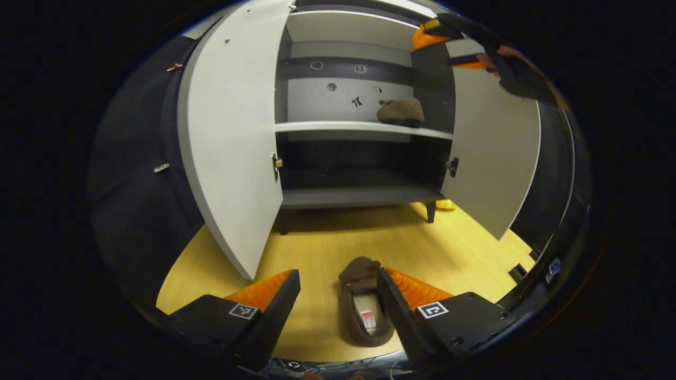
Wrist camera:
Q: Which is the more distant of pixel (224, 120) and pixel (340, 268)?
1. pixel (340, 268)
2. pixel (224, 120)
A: 1
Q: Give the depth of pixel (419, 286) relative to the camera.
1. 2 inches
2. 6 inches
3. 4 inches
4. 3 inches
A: 3
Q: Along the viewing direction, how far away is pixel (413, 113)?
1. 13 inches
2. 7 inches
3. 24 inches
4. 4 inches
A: 1
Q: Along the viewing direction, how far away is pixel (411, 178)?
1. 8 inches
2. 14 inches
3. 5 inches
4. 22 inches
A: 4
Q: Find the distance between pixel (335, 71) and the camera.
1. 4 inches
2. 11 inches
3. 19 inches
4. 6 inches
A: 3
